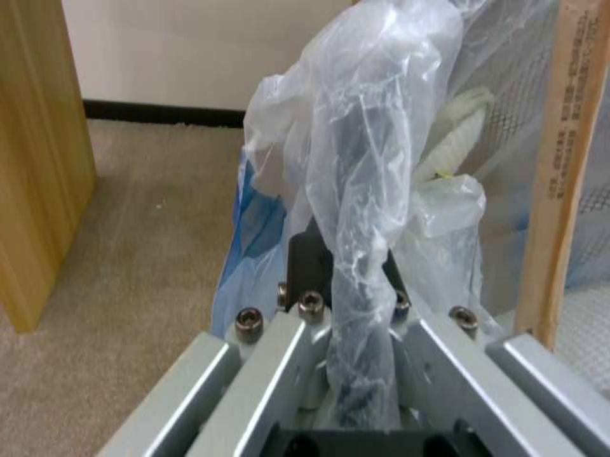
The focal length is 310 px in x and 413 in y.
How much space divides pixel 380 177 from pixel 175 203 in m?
0.810

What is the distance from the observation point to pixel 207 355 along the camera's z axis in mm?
80

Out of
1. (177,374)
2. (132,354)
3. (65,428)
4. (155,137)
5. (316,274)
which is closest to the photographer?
(177,374)

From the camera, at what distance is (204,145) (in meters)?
1.022

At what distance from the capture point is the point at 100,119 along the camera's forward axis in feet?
3.326

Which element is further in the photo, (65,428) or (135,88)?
(135,88)

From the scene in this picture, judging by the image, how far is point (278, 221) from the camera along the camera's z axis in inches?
6.87

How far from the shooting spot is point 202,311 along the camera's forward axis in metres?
0.622

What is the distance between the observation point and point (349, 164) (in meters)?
0.099

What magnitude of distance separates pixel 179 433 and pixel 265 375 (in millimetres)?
20

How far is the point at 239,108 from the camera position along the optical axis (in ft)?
3.641

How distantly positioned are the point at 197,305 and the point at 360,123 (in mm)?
600

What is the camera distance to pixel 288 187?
0.497ft

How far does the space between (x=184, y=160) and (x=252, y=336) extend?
0.945m

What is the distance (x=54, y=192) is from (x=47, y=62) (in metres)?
0.188

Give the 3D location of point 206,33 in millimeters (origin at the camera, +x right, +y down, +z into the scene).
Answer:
(-316, -465, 984)

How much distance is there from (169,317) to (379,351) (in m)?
0.596

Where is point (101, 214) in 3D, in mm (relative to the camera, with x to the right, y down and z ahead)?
(-496, -26, 746)

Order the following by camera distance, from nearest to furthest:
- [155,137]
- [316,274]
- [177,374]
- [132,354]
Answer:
[177,374] < [316,274] < [132,354] < [155,137]

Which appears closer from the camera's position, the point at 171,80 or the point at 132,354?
the point at 132,354

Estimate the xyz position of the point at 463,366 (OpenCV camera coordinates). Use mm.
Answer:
(37, 24, 73)

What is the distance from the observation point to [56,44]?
631 mm

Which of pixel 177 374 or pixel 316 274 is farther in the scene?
pixel 316 274
